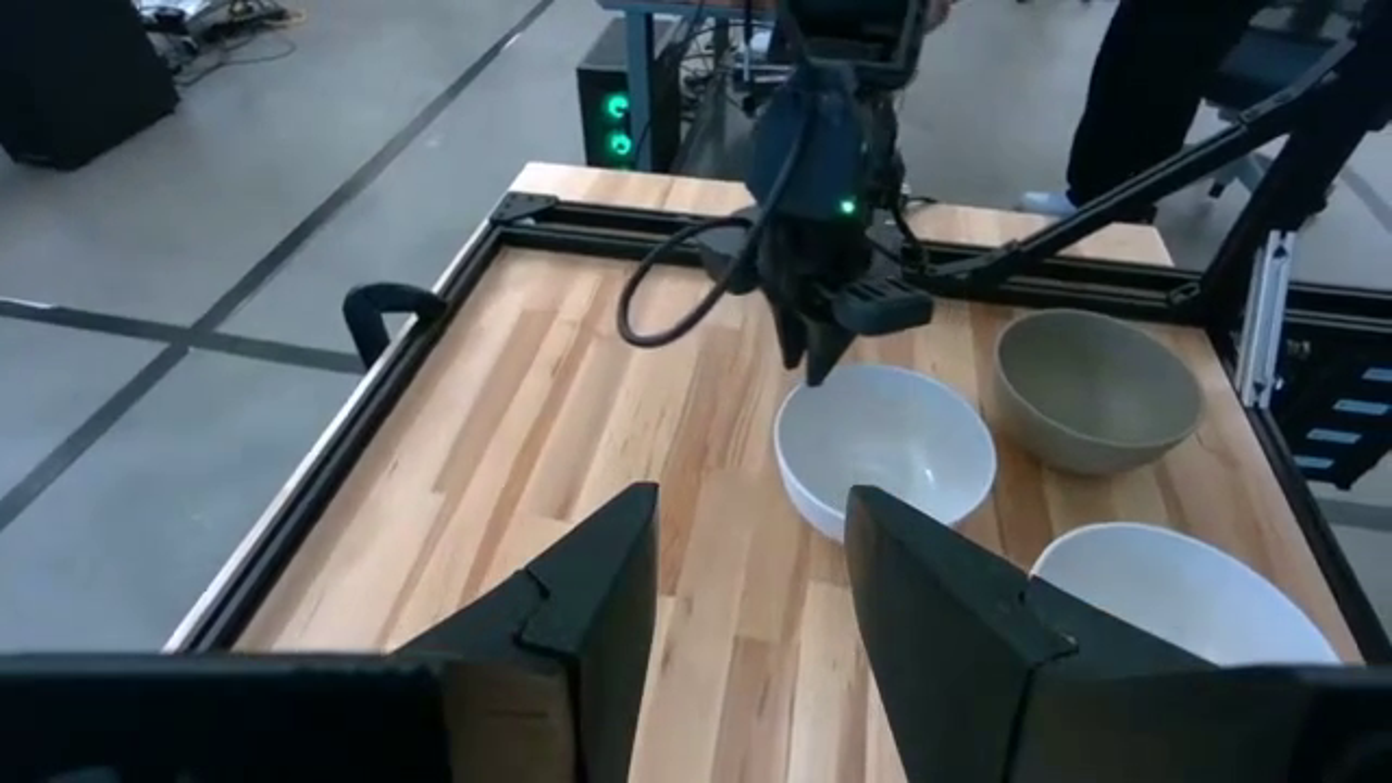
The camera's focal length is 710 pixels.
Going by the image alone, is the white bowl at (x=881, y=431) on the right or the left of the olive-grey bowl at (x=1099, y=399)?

Left

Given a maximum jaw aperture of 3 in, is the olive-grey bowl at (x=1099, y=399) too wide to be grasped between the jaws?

Yes

